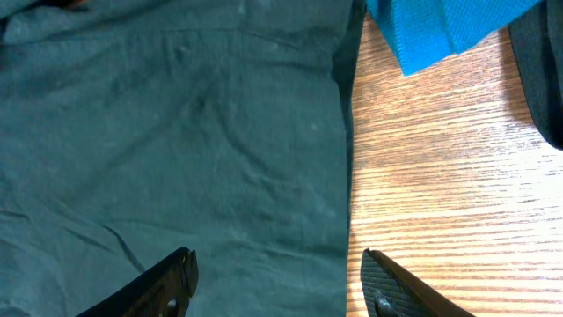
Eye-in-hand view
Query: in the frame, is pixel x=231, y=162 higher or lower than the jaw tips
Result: higher
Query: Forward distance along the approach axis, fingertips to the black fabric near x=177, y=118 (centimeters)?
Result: 9.3 centimeters
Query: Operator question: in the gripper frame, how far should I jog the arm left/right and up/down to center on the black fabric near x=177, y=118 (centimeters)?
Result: left by 6.1 centimeters and up by 2.1 centimeters
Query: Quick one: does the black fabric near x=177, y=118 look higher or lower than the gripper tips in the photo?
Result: higher
